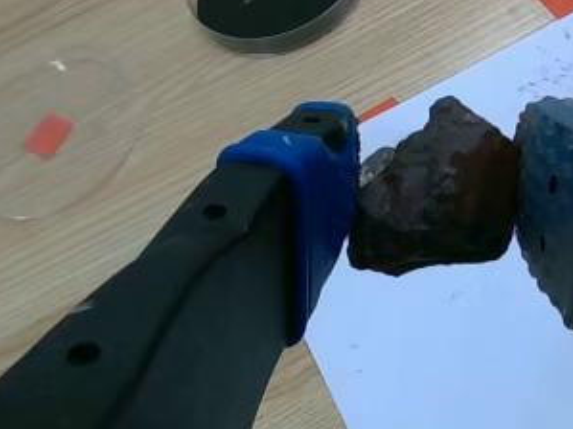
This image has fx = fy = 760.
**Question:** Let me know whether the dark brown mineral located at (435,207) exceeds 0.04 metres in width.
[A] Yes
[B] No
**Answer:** B

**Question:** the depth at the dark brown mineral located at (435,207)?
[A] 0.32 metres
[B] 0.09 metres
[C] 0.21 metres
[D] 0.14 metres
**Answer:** D

